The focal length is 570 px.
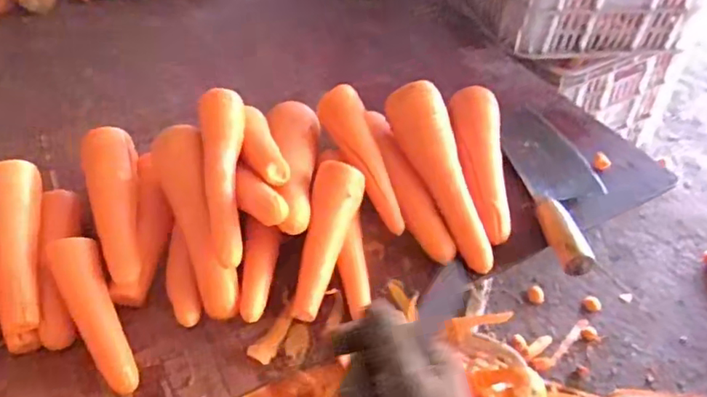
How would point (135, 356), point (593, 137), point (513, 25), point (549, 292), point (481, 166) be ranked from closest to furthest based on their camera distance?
point (135, 356) → point (481, 166) → point (593, 137) → point (513, 25) → point (549, 292)

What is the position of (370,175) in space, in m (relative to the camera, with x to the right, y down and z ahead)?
(0.018, -0.024, 0.586)

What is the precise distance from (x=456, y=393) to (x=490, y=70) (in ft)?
1.759

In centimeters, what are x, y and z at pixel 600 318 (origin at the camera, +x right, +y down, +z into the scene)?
(40.2, 19.5, 92.9)

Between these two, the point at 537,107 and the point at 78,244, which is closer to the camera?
the point at 78,244

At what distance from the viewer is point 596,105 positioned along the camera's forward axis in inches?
39.66

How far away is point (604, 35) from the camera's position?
2.855 feet

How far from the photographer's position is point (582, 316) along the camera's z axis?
0.929 metres

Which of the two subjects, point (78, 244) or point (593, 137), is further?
point (593, 137)

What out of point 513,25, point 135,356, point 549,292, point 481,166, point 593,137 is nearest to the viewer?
point 135,356

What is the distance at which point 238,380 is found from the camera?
19.31 inches

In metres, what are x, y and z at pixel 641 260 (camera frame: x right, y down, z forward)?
(0.507, 0.110, 1.007)

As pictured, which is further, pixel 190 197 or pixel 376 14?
pixel 376 14

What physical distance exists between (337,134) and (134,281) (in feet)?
0.819

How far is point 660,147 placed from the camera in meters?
1.182

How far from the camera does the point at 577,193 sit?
61.2 centimetres

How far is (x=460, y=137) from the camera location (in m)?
0.646

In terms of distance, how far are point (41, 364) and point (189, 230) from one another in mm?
167

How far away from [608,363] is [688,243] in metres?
0.328

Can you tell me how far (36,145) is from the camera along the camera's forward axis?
703 millimetres

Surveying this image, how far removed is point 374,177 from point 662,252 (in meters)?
0.701

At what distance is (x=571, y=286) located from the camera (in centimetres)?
97.0

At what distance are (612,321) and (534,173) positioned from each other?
420 mm
